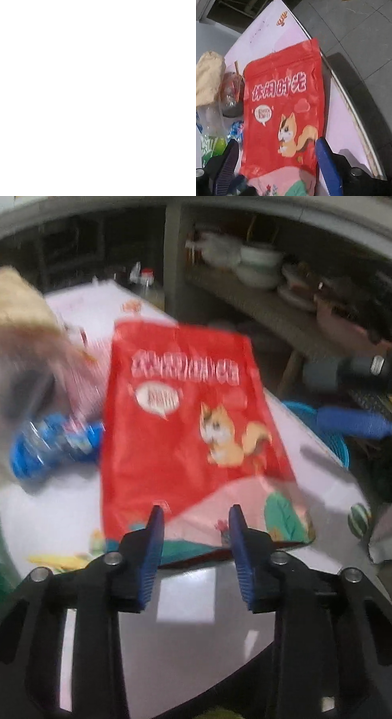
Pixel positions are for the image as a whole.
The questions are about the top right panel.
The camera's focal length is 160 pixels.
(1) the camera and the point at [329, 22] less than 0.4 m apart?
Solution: No
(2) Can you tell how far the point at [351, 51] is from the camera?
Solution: About 0.757 m
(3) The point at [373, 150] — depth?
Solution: About 0.119 m
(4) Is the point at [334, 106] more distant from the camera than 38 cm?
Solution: No
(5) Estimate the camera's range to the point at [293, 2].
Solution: About 1.373 m
